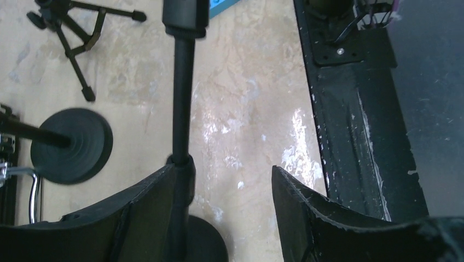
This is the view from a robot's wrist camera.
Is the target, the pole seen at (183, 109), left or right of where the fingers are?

Left

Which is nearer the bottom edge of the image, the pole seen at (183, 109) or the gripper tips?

The gripper tips

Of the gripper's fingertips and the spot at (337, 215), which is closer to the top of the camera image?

The gripper's fingertips

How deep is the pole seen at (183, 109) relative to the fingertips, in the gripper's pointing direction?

0.022 m

